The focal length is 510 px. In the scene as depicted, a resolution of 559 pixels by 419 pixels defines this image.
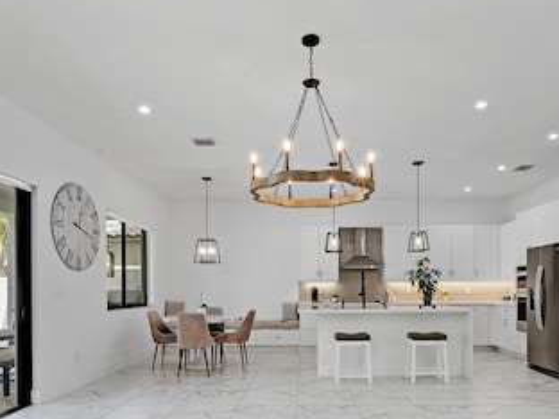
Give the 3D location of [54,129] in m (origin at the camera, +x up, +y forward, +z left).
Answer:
(0.82, 5.78, 2.42)

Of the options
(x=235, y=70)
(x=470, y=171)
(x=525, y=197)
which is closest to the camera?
(x=235, y=70)

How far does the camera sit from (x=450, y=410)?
4.57 m

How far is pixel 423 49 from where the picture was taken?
151 inches

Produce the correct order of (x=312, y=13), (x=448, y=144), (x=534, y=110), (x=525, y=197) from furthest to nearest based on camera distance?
1. (x=525, y=197)
2. (x=448, y=144)
3. (x=534, y=110)
4. (x=312, y=13)

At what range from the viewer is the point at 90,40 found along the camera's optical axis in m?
3.79

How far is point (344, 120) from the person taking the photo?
5.39 metres

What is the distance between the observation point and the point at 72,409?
15.9 ft

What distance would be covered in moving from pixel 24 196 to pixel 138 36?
8.20 feet

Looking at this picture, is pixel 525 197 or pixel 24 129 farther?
pixel 525 197

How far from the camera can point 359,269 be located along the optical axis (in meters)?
9.89

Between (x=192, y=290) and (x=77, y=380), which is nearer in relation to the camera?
(x=77, y=380)

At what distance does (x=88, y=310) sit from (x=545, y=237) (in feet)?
20.9

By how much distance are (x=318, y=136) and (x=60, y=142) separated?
288cm

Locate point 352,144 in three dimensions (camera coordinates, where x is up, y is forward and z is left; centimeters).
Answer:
(75, 619, -88)

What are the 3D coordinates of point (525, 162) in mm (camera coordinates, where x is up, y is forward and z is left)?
(629, 7051, -3417)

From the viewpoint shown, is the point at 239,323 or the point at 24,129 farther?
the point at 239,323

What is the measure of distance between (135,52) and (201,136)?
2.08 metres

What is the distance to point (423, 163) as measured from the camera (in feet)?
23.6

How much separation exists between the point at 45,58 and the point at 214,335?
4552 millimetres

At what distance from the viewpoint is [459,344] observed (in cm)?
641

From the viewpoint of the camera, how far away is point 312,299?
388 inches

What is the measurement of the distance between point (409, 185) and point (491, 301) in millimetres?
2950
